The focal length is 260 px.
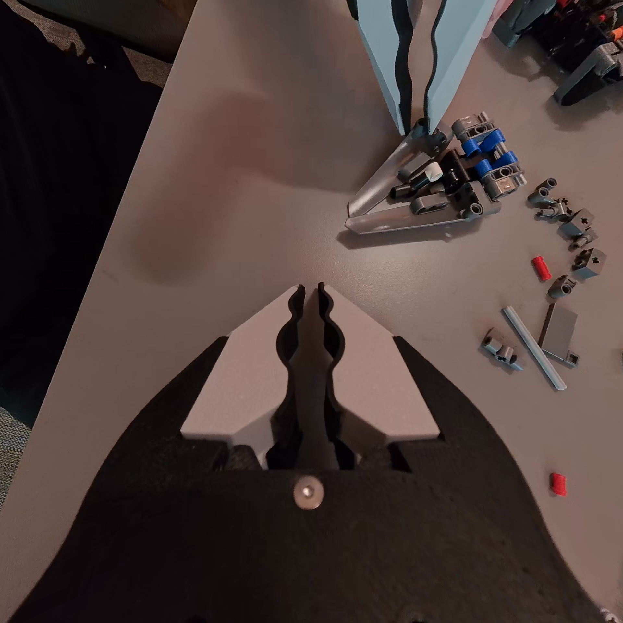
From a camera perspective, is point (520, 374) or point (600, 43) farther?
point (600, 43)

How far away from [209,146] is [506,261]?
0.682ft

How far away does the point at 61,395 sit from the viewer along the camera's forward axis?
13.6 centimetres

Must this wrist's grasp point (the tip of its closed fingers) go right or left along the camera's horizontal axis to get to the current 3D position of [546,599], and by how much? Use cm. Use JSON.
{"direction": "right", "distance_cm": 3.4}

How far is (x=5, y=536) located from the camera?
0.400ft

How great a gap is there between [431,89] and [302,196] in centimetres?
8.9

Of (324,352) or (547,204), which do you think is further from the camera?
(547,204)

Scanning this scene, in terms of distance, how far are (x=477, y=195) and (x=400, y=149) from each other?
58 mm

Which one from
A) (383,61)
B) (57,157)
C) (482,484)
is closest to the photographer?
(482,484)

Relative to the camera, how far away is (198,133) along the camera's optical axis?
173 mm

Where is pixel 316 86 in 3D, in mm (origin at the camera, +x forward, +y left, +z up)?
(187, -3, 161)

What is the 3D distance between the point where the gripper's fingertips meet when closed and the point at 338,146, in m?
0.103

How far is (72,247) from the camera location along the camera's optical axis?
0.241 metres

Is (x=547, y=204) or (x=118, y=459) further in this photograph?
(x=547, y=204)

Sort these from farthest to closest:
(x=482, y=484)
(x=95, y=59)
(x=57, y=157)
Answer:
(x=95, y=59) > (x=57, y=157) > (x=482, y=484)

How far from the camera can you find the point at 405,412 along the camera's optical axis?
0.225 feet

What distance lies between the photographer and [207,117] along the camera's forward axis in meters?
0.175

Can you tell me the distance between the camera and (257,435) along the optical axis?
6.7 centimetres

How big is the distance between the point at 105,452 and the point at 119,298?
3.17 inches

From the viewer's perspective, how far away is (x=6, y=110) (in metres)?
0.201

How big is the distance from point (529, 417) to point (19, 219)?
0.384 meters

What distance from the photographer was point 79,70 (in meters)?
0.277

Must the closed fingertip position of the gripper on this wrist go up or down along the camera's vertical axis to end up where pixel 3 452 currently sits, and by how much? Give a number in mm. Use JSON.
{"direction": "down", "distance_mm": 429}

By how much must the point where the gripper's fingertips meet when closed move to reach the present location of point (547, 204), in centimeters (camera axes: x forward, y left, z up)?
(2.7, -16.2, 5.9)

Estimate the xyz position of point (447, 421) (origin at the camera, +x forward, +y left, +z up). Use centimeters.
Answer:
(6.7, -3.5, -2.8)

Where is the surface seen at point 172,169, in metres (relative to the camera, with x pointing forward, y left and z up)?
(0.166, 0.088, 0.090)
